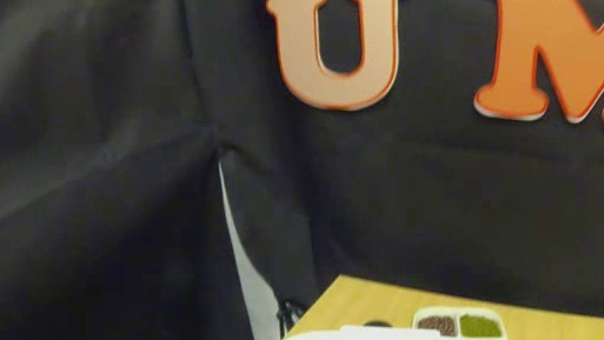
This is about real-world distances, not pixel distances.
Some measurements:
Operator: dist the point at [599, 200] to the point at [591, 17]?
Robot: 14.0 inches
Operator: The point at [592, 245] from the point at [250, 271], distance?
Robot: 38.5 inches
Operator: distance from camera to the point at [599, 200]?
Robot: 18.8 inches
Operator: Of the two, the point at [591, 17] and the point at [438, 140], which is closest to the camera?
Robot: the point at [591, 17]
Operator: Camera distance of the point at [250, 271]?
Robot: 46.0 inches
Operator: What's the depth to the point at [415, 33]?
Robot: 24.5 inches
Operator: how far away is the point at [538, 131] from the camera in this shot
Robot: 20.6 inches
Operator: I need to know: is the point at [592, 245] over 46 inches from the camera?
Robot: no
